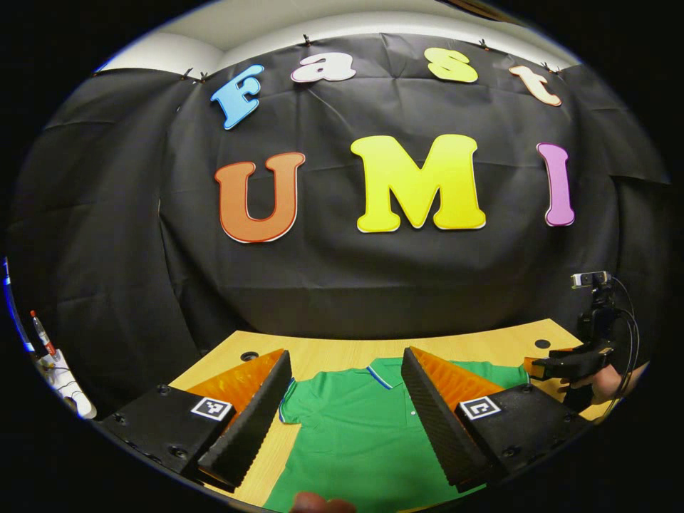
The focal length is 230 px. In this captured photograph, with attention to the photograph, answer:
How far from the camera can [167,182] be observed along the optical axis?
59.6 cm

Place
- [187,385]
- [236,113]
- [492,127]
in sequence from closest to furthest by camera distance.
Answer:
[187,385]
[492,127]
[236,113]

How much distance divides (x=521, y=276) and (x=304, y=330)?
0.69m

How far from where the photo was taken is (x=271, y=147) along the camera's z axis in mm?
615

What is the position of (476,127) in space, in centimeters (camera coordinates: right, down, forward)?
(38.8, -43.6, 47.8)

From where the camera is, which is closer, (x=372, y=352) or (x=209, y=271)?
(x=372, y=352)

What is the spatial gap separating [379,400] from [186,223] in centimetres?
80.4

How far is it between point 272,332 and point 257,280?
20.8cm

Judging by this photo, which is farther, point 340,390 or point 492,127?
point 492,127

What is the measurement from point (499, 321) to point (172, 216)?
114.8 cm

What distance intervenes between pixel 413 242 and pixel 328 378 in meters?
0.44

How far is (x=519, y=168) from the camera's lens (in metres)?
0.46

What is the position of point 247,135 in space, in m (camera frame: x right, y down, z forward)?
(-0.322, -0.462, 0.620)

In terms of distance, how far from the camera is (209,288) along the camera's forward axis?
70.6 centimetres

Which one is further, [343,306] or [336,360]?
[343,306]

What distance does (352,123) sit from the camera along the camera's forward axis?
555 mm

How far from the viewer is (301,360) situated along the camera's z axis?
0.54 metres

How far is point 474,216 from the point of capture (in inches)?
20.38

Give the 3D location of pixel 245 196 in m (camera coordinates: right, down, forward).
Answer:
(-0.304, -0.215, 0.648)

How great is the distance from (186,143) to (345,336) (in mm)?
969

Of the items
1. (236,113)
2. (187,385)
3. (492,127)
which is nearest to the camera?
(187,385)

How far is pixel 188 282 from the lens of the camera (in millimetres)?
686

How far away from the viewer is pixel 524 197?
0.47 meters
